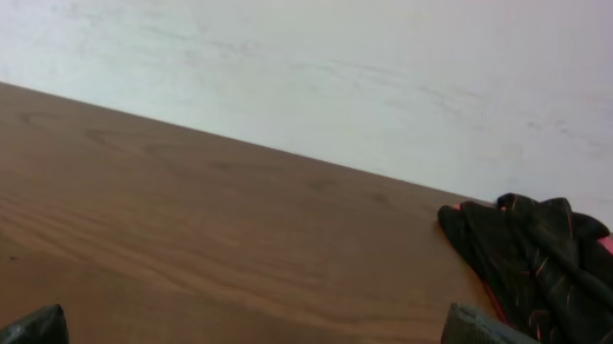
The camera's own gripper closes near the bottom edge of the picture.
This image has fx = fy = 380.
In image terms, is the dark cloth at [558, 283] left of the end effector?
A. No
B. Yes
A. No
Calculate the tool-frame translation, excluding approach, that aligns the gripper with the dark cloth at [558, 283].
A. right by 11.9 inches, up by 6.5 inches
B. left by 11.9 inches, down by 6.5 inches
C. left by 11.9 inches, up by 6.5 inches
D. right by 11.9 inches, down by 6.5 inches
D. right by 11.9 inches, down by 6.5 inches
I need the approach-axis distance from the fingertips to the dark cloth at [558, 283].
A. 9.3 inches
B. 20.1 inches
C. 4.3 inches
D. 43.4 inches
A. 9.3 inches
